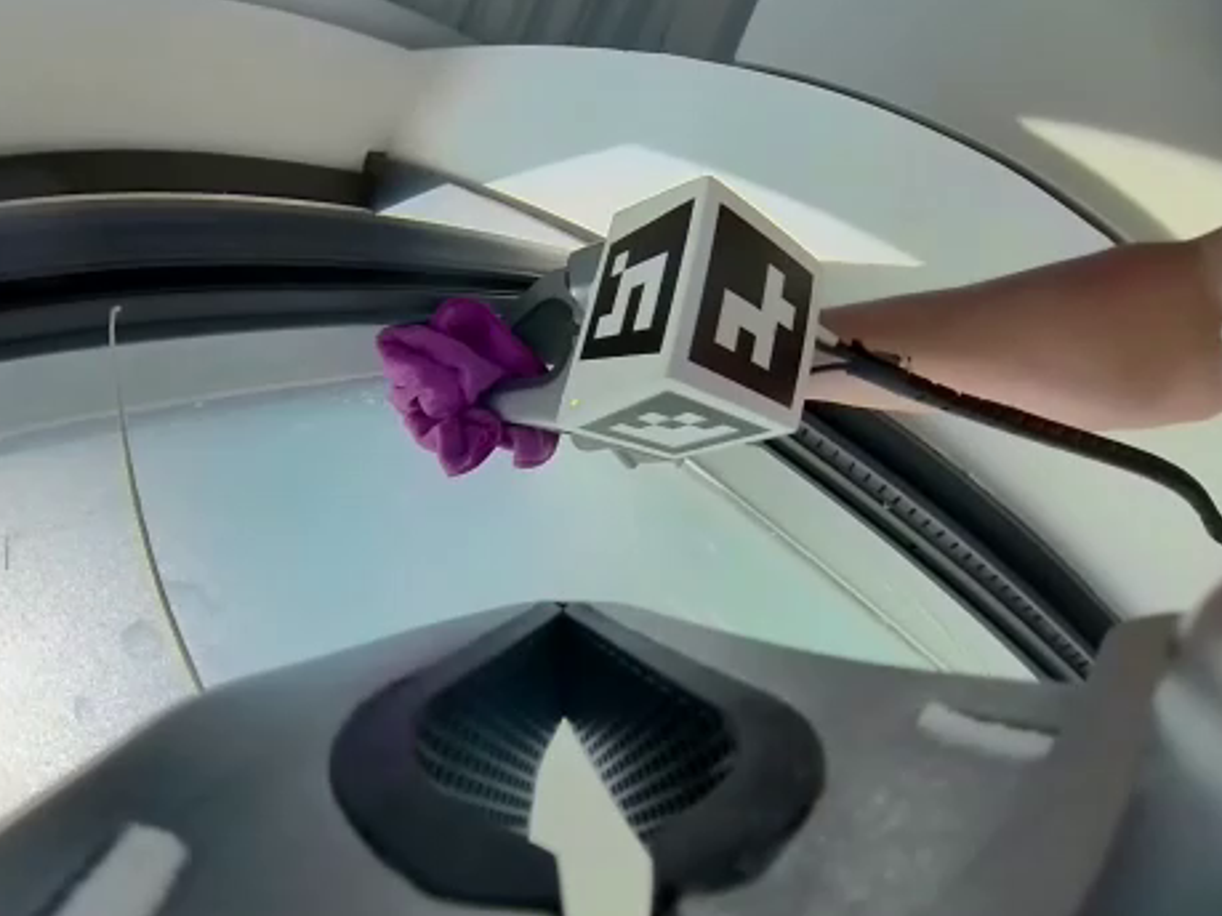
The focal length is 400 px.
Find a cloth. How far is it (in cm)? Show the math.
Location: (459, 384)
Edges: (446, 302), (486, 463)
Size in the image = √((486 - 446)² + (463 - 302)²) = 166 px
Actual size ≈ 9.7 cm
Distance from the camera = focal length × actual size / size in the image = 400 × 9.7 / 166 = 23.4 cm
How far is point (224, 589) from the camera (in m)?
0.123
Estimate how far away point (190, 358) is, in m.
0.172
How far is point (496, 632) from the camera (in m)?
0.086
